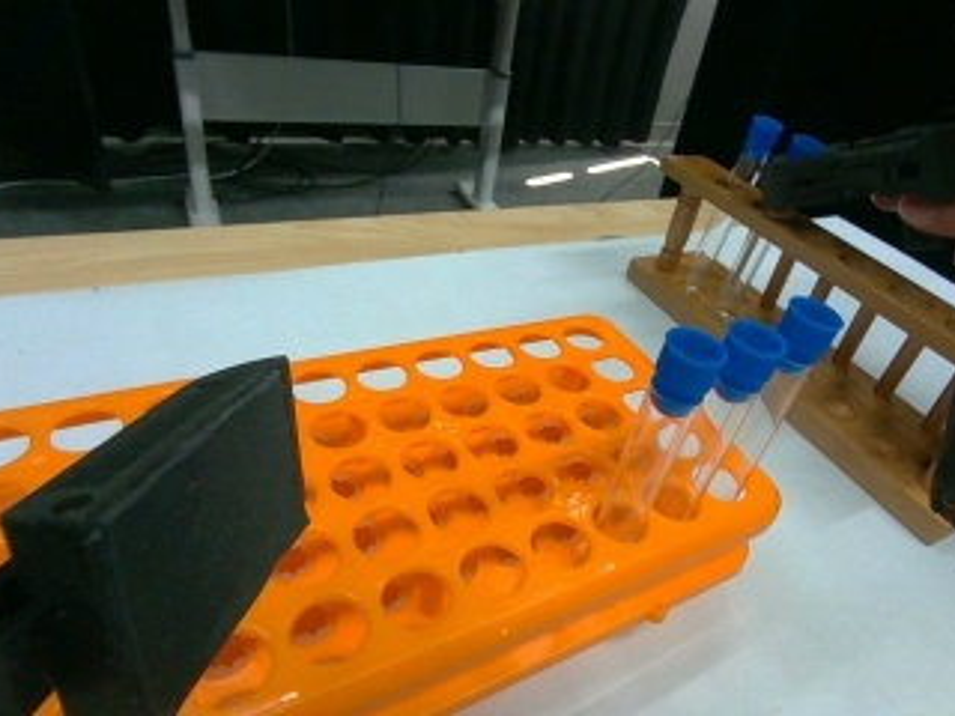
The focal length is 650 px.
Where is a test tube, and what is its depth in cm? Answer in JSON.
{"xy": [693, 353], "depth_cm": 16.7}
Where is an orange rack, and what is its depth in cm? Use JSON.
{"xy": [452, 577], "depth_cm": 17.4}
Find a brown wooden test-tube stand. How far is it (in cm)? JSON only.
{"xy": [852, 416], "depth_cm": 33.7}
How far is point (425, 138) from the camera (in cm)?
225.9
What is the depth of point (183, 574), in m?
0.064
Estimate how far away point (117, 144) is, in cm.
183.1
